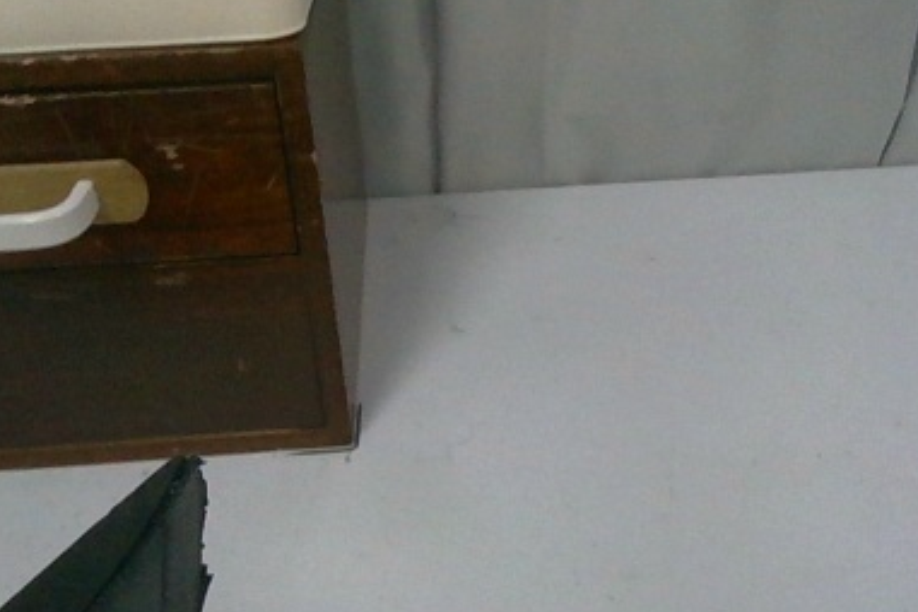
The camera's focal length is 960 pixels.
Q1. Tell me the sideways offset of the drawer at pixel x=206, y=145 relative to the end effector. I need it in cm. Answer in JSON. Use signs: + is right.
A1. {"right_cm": -12}

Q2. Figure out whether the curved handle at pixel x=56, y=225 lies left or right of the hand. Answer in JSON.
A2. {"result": "left"}

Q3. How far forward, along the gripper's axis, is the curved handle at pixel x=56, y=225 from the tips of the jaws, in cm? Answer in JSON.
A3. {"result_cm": 25}

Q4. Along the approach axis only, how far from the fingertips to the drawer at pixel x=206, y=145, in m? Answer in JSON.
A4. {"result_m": 0.28}

